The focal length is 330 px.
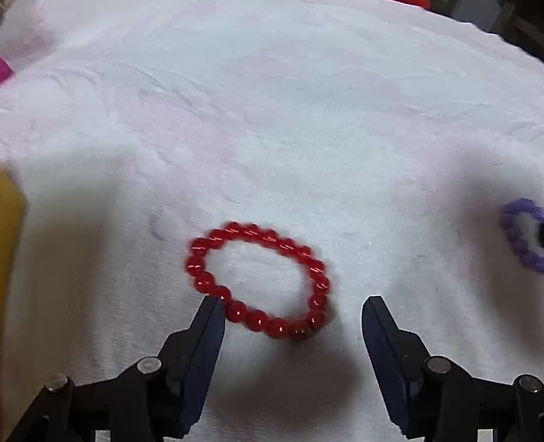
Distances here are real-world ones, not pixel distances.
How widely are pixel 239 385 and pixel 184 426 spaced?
0.05 metres

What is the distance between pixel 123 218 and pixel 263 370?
98 mm

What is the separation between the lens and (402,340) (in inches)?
3.44

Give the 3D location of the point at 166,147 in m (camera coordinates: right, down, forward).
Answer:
(-0.061, -0.042, 0.179)

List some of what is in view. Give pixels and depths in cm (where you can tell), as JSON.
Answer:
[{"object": "white towel", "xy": [291, 113], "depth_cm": 20.3}, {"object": "purple bracelet", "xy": [523, 236]}, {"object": "red bead bracelet", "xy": [259, 278]}]

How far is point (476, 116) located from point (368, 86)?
3.97 inches

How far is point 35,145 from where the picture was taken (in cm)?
17.5

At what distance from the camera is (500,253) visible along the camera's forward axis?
157mm

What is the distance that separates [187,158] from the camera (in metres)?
0.18

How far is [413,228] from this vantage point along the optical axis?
164mm

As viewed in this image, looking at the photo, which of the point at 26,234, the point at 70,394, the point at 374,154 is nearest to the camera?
the point at 70,394

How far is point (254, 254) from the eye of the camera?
0.15m

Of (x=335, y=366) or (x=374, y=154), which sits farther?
(x=374, y=154)

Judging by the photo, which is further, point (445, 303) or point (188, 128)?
point (188, 128)

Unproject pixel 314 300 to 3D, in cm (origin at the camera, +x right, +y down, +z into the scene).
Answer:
(1.8, 3.4, 13.7)

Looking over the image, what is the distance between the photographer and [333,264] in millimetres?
151

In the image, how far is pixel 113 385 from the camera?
74 millimetres

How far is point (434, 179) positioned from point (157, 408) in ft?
0.61
